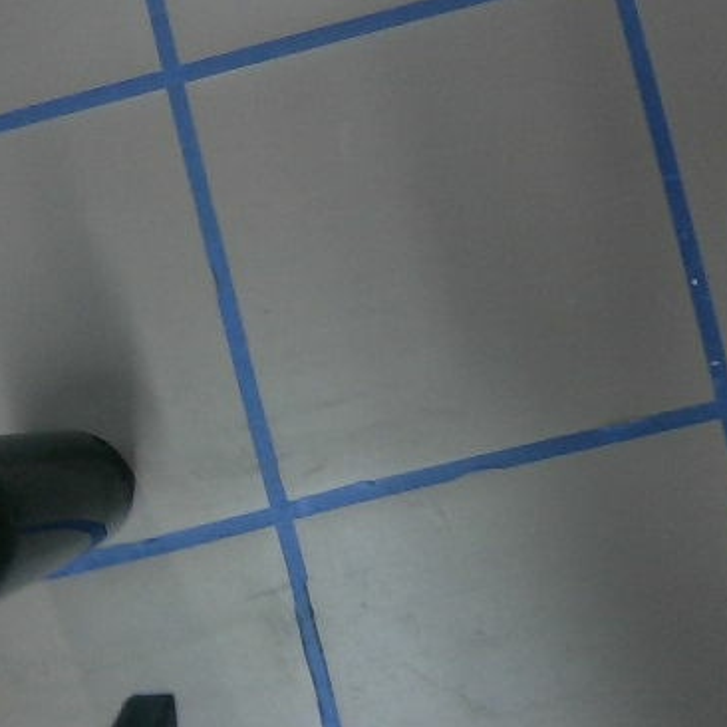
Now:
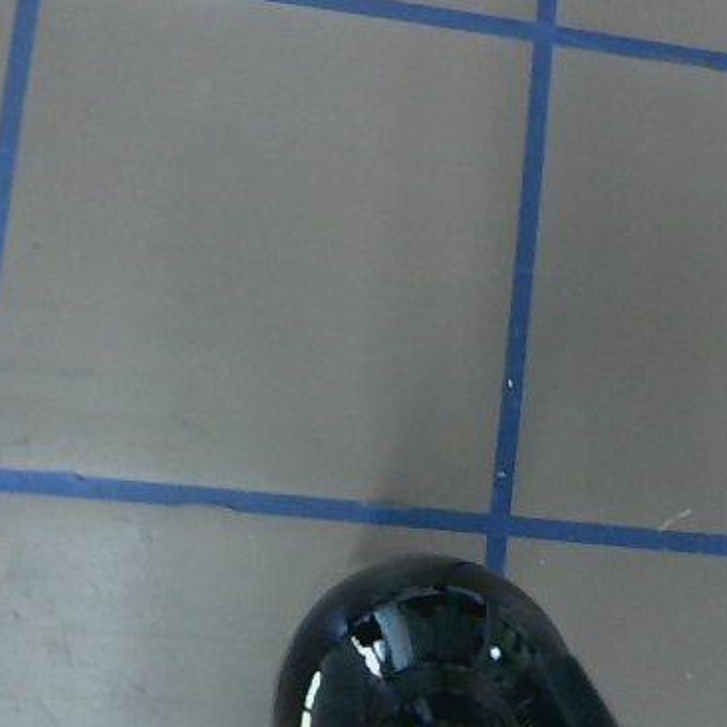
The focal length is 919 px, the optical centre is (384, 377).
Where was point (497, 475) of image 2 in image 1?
[711, 364]
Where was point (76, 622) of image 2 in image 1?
[411, 596]
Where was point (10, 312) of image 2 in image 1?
[268, 373]
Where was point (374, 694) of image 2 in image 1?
moved
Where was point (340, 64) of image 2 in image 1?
[451, 63]
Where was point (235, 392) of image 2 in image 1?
[466, 372]
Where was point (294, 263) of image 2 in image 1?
[475, 247]
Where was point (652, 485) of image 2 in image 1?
out of view
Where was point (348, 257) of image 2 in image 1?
[518, 225]
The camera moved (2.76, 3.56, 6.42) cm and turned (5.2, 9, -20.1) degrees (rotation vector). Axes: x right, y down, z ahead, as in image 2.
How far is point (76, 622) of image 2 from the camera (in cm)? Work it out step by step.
Same point in image 1: (411, 596)
Lens distortion: small
With the camera's turn undone = (411, 596) rotated by (-5.2, -9, 20.1) degrees = (172, 659)
Parallax in x = 172 - 76 = 96 px
Pixels from centre = 172 - 384 = -212 px
Depth = (focal length * move right - pixels from centre * move ahead) / parallax = (919 * 2.76 - (-212) * 6.42) / 96 = (2536.44 - (-1361.04)) / 96 = 3897.48 / 96 = 40.6 cm
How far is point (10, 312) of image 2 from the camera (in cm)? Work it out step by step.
Same point in image 1: (268, 373)
Lens distortion: small
With the camera's turn undone = (268, 373) rotated by (-5.2, -9, 20.1) degrees = (114, 389)
Parallax in x = 114 - 10 = 104 px
Pixels from centre = 114 - 384 = -270 px
Depth = (focal length * move right - pixels from centre * move ahead) / parallax = (919 * 2.76 - (-270) * 6.42) / 104 = (2536.44 - (-1733.4)) / 104 = 4269.84 / 104 = 41.1 cm
